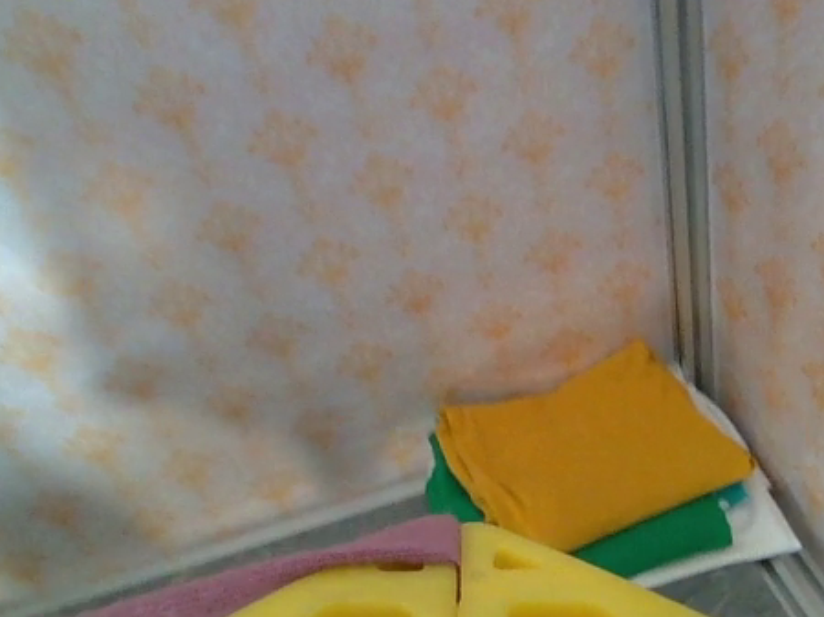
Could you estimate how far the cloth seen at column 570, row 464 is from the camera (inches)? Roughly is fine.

It's roughly 27 inches from the lens.

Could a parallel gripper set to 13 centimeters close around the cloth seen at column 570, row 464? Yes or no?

no

